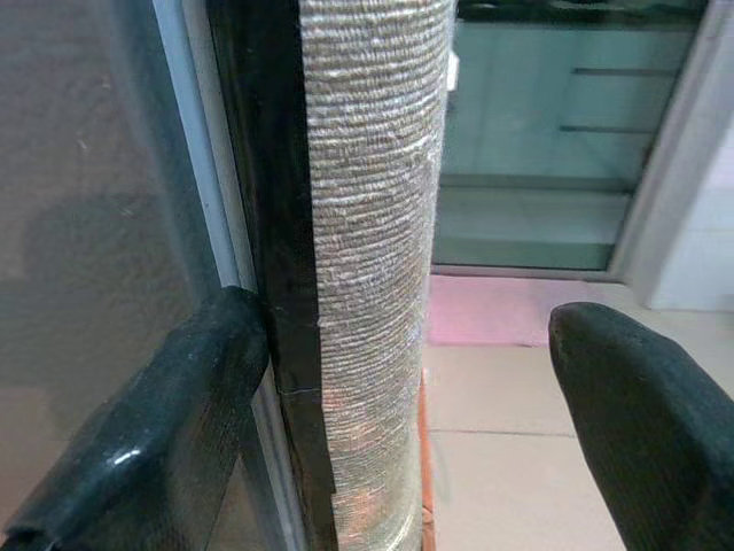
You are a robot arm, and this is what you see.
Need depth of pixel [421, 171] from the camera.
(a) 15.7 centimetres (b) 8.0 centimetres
(b) 8.0 centimetres
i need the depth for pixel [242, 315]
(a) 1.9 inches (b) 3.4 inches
(b) 3.4 inches
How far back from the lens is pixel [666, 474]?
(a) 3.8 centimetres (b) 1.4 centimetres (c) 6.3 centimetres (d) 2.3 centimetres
(c) 6.3 centimetres
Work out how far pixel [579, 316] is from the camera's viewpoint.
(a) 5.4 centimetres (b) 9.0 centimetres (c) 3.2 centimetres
(b) 9.0 centimetres
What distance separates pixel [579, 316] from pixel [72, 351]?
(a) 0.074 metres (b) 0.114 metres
(b) 0.114 metres
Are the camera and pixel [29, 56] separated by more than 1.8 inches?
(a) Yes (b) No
(a) Yes
